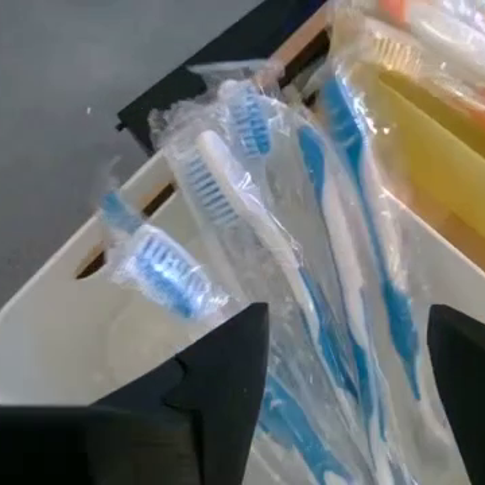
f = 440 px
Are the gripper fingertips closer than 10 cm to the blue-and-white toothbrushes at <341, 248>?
yes
